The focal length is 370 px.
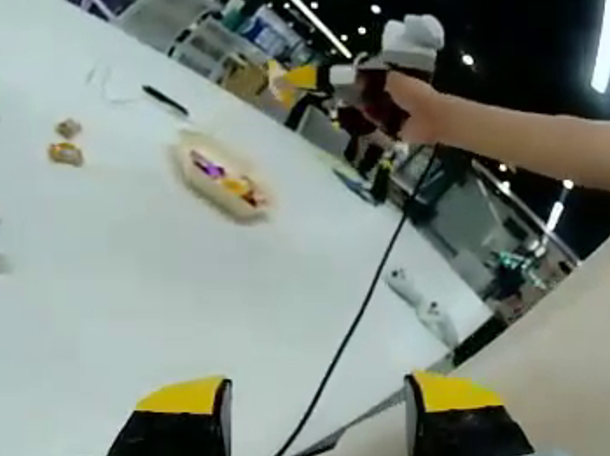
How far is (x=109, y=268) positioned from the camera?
29.1 centimetres

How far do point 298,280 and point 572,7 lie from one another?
333.9 centimetres

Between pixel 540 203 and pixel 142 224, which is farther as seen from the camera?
pixel 540 203

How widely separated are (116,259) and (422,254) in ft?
4.70

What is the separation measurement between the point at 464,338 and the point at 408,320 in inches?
12.73

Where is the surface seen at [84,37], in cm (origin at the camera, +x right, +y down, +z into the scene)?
(-51.4, -43.0, 66.4)

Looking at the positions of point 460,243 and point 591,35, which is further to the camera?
point 460,243

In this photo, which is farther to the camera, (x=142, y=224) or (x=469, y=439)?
(x=142, y=224)

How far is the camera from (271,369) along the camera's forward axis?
34.5 cm

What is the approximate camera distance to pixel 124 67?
2.323 feet

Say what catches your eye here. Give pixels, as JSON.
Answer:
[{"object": "container", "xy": [203, 152]}]

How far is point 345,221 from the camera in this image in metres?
1.05

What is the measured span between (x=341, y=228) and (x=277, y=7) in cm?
509.5

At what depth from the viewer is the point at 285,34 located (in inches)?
189.72

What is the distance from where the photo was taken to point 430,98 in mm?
381

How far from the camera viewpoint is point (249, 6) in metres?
3.59

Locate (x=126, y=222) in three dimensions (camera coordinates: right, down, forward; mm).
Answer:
(-185, -3, 354)

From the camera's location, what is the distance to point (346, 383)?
16.28 inches
